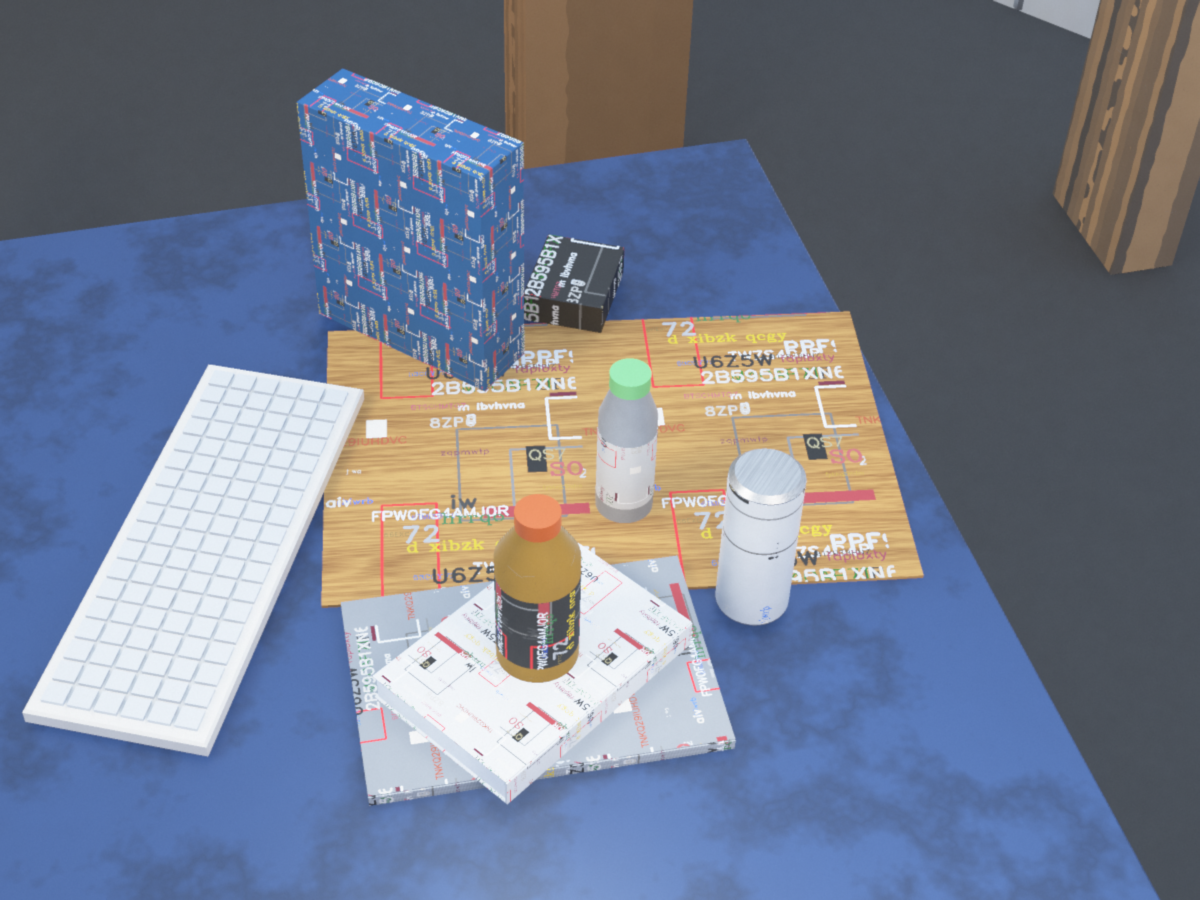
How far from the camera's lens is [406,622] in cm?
131.3

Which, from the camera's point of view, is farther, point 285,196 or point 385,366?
point 285,196

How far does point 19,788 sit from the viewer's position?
122.0 centimetres

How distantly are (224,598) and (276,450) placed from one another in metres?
0.149

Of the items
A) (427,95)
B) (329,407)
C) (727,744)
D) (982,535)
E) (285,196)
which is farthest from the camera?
(427,95)

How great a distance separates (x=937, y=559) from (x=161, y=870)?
1.970 ft

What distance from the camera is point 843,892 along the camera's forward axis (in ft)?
3.871

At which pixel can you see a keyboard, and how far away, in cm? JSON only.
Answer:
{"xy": [198, 563], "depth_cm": 133.7}

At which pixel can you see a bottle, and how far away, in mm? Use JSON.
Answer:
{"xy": [537, 593], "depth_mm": 1182}

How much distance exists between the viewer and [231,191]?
10.443 ft

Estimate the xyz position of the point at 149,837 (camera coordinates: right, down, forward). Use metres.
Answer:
(-0.291, 0.251, 1.196)

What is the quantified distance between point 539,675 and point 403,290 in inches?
15.08

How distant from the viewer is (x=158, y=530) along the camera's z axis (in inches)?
53.51

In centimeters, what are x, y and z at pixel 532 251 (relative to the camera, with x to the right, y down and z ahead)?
(-6.0, -17.5, 163.3)

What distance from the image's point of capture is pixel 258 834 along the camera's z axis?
3.936 ft

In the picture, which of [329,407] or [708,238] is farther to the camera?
[708,238]

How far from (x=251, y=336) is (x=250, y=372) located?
2.58 inches

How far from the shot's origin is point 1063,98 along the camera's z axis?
344.9 centimetres

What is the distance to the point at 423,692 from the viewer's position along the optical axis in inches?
48.80
